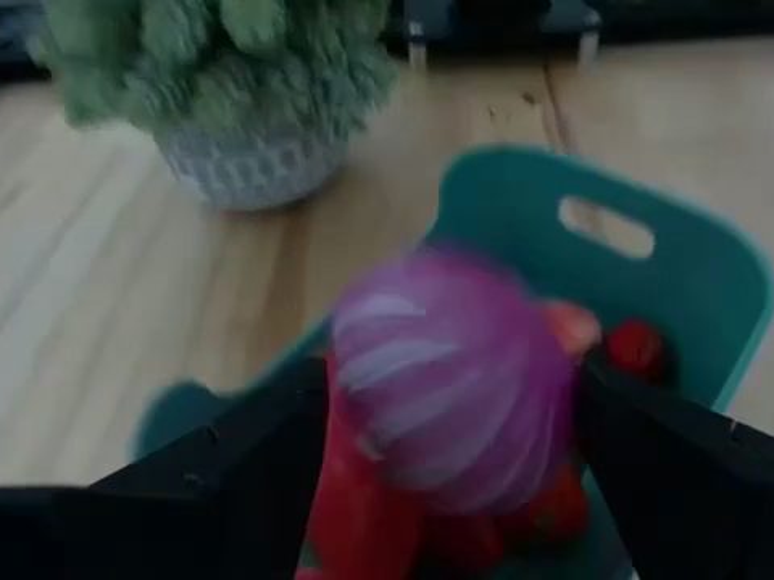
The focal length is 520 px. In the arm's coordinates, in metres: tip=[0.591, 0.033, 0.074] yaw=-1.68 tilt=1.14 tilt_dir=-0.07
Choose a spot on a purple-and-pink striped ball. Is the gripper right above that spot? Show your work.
Purple-and-pink striped ball: at (452, 395)
Going straight down, the gripper lands at: (451, 386)
Offset right in the picture ≈ 0.000 m
Offset up in the picture ≈ -0.010 m
Picture right, in the arm's axes = (cos(yaw), sin(yaw)) = (cos(-1.68), sin(-1.68)) = (-0.109, -0.994)
Picture up, in the arm's axes = (-sin(yaw), cos(yaw)) = (0.994, -0.109)
Move = offset right × picture right + offset up × picture up = 0.000 × (-0.109, -0.994) + (-0.010) × (0.994, -0.109) = (-0.010, 0.001) m
Goal = tip + move = (0.591, 0.033) + (-0.010, 0.001) = (0.581, 0.034) m
Length of the move = √((-0.010)² + 0.001²) = 0.010 m
Lined up (within 0.02 m)? 0.010 < 0.02, so yes
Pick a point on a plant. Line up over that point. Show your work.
Plant: at (223, 65)
Going straight down, the gripper lands at: (451, 386)
Offset right in the picture ≈ -0.070 m
Offset up in the picture ≈ 0.117 m
Picture right, in the arm's axes = (cos(yaw), sin(yaw)) = (cos(-1.68), sin(-1.68)) = (-0.109, -0.994)
Picture up, in the arm's axes = (-sin(yaw), cos(yaw)) = (0.994, -0.109)
Move = offset right × picture right + offset up × picture up = -0.070 × (-0.109, -0.994) + 0.117 × (0.994, -0.109) = (0.124, 0.057) m
Goal = tip + move = (0.591, 0.033) + (0.124, 0.057) = (0.715, 0.090) m
Length of the move = √(0.124² + 0.057²) = 0.136 m
Already lined up (within 0.02 m)? 0.136 ≥ 0.02, so no
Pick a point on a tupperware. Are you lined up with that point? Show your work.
Tupperware: at (690, 290)
Going straight down, the gripper lands at: (451, 386)
Offset right in the picture ≈ 0.074 m
Offset up in the picture ≈ 0.047 m
Picture right, in the arm's axes = (cos(yaw), sin(yaw)) = (cos(-1.68), sin(-1.68)) = (-0.109, -0.994)
Picture up, in the arm's axes = (-sin(yaw), cos(yaw)) = (0.994, -0.109)
Move = offset right × picture right + offset up × picture up = 0.074 × (-0.109, -0.994) + 0.047 × (0.994, -0.109) = (0.039, -0.079) m
Goal = tip + move = (0.591, 0.033) + (0.039, -0.079) = (0.630, -0.046) m
Length of the move = √(0.039² + (-0.079)²) = 0.088 m
Lined up (within 0.02 m)? 0.088 ≥ 0.02, so no
